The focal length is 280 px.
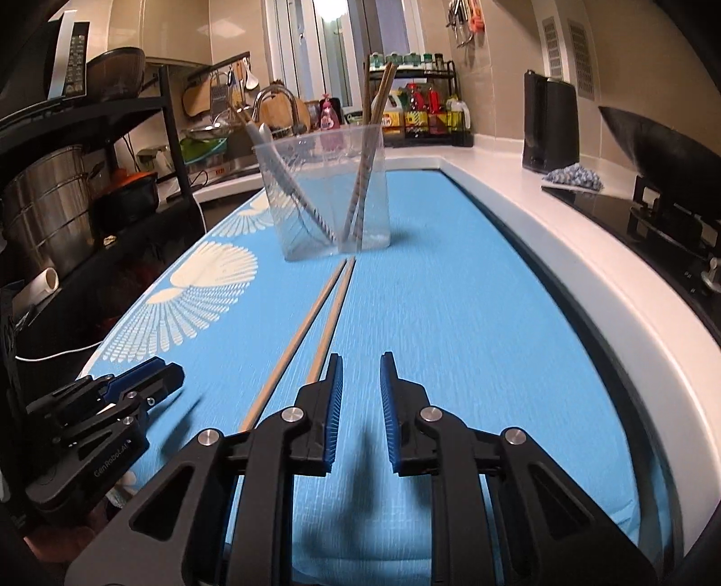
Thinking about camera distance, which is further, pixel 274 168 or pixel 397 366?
pixel 274 168

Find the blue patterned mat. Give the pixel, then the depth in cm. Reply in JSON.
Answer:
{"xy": [449, 294], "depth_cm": 25.6}

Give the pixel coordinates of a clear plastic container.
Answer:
(325, 194)

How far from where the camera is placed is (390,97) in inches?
37.60

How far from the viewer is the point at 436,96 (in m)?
0.941

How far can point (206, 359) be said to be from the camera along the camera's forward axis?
216 millimetres

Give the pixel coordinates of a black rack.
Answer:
(135, 107)

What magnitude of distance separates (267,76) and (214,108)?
0.331 meters

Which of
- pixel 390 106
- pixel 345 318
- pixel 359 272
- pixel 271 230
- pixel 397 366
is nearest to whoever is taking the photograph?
pixel 397 366

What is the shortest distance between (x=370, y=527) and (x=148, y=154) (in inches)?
53.74

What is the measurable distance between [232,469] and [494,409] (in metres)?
0.153

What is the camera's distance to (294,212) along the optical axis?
1.065 feet

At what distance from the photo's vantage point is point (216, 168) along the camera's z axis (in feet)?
3.659

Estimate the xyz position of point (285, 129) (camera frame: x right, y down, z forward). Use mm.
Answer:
(-327, -729, 1029)

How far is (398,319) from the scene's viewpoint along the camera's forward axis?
0.234 meters

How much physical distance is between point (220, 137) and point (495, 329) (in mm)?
1345

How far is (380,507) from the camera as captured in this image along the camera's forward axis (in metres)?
0.111

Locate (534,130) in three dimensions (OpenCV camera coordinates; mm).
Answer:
(382, -361, 435)

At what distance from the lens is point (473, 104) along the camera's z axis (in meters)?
0.831
